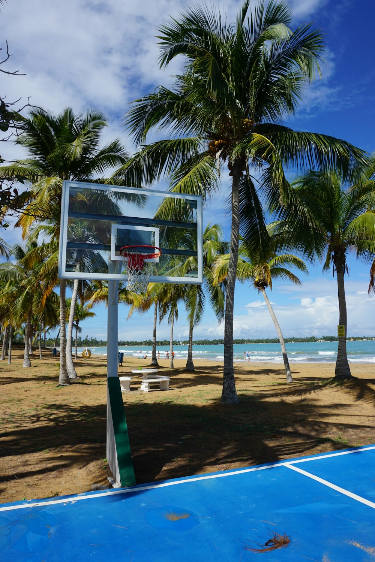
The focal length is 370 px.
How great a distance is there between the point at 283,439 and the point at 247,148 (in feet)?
21.9

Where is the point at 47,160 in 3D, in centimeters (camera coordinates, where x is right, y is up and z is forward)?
(-512, 442, 1359)

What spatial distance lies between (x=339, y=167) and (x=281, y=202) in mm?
2379

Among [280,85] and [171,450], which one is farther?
[280,85]

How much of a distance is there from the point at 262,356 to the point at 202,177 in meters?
56.7

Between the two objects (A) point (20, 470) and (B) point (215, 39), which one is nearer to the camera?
(A) point (20, 470)

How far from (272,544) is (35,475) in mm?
3549

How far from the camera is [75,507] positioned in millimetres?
4395

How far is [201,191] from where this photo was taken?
33.1ft

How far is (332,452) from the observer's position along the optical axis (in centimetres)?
634

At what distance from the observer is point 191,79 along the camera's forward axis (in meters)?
10.1

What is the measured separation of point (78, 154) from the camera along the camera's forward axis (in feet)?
42.8

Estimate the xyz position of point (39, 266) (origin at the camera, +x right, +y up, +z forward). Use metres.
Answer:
(-8.90, 0.85, 22.31)

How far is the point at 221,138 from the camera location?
34.9 feet

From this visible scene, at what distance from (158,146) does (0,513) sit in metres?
9.14

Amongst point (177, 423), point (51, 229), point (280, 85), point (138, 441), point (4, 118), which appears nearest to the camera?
point (4, 118)

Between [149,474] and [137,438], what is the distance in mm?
1793

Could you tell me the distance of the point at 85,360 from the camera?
3469 centimetres

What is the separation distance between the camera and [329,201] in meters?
12.6

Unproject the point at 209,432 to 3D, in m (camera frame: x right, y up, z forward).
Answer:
(0.44, -3.07, 7.50)

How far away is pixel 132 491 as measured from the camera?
4.82 meters

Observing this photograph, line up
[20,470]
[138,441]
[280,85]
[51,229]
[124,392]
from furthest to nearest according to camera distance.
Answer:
1. [51,229]
2. [124,392]
3. [280,85]
4. [138,441]
5. [20,470]
